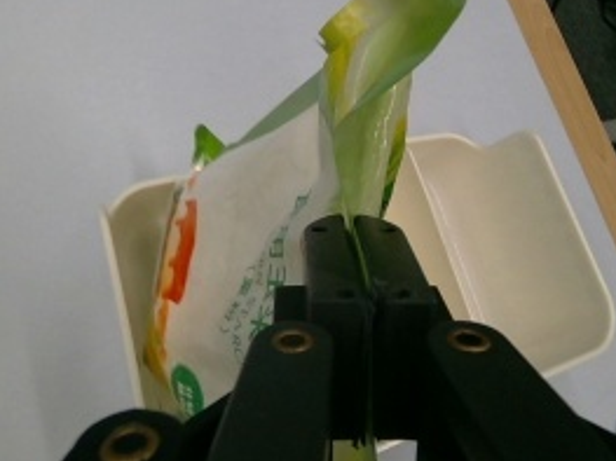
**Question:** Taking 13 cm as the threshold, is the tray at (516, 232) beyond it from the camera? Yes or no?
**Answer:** Yes

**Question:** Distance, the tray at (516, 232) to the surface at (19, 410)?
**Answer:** 28.5 cm

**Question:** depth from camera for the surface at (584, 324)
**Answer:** 27.2 cm

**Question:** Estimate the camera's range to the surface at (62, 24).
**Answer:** 30.3 cm

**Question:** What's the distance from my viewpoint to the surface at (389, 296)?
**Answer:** 8.0 cm

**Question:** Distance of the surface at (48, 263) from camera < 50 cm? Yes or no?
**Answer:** Yes

